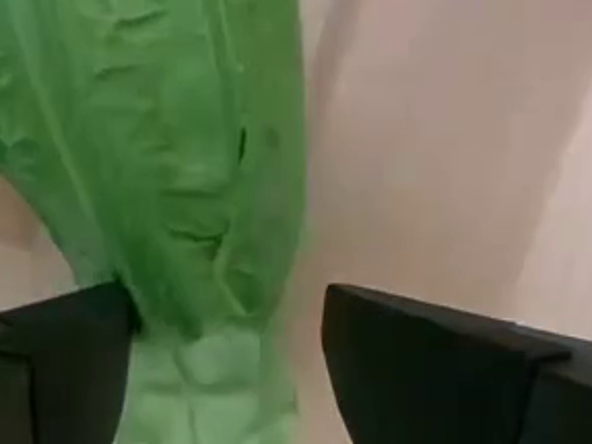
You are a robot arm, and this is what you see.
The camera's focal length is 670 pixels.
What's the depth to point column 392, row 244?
That's 13.2 centimeters.
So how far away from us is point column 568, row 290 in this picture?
About 13.5 centimeters from the camera.
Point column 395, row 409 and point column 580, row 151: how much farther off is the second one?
About 4.2 centimeters further away.
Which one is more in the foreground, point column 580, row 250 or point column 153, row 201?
Point column 153, row 201, it seems.
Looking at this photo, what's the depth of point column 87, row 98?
It's roughly 8.0 centimeters from the lens.
